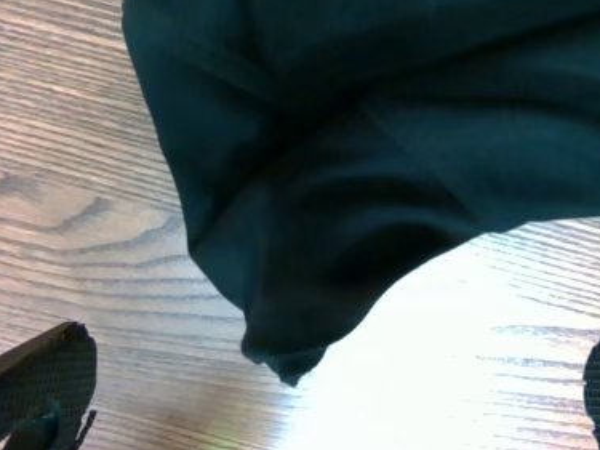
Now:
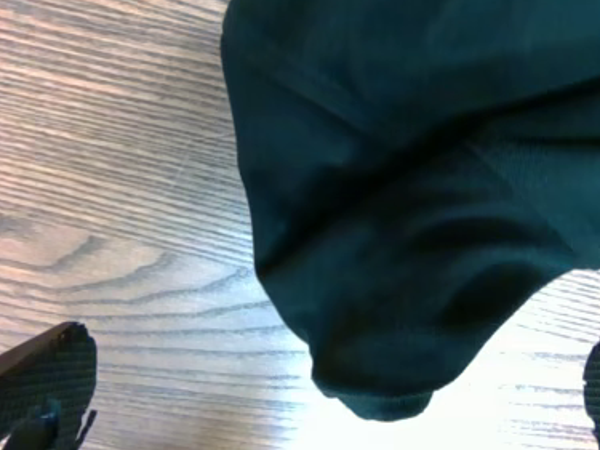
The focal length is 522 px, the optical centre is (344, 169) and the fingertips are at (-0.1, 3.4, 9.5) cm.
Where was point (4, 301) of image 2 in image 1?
[9, 262]
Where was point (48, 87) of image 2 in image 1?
[56, 41]
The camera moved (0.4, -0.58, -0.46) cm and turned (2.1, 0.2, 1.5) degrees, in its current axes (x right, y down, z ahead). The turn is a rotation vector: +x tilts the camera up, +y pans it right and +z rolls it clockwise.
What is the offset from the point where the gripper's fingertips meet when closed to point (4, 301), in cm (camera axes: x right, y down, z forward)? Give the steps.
Same point in image 1: (9, 262)
Lens distortion: small, but the shift is too small to rely on once the turn is undone
Estimated depth ≈ 22.8 cm
Right of the camera ≈ -15.1 cm
Down from the camera ≈ 5.8 cm
Offset = (right, down, depth) − fingertips = (-15.1, 5.8, 22.8) − (-0.1, 3.4, 9.5) = (-15.0, 2.4, 13.3) cm
Is that point where the fingertips would close? no
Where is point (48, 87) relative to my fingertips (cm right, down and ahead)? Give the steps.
Same point in image 1: (56, 41)
Lens distortion: small
With the camera's turn undone = (56, 41) rotated by (-2.1, -0.2, -1.5) degrees = (53, 68)
Shift in y = 68 − 87 = -19 px
Pixels from centre = 68 − 169 = -101 px
Depth = (focal length × move down − pixels from centre × move ahead) / shift = (522 × (-0.58) − (-101) × (-0.46)) / (-19) = (-302.76 − 46.46) / (-19) = -349.22 / (-19) = 18.4 cm
Right of the camera = (x − centre x) × depth / focal length = (48 − 344) × 18.4 / 522 = -10.4 cm
Down from the camera = (y − centre y) × depth / focal length = (87 − 169) × 18.4 / 522 = -2.9 cm
Offset = (right, down, depth) − fingertips = (-10.4, -2.9, 18.4) − (-0.1, 3.4, 9.5) = (-10.3, -6.3, 8.9) cm
Is that point where the fingertips would close? no
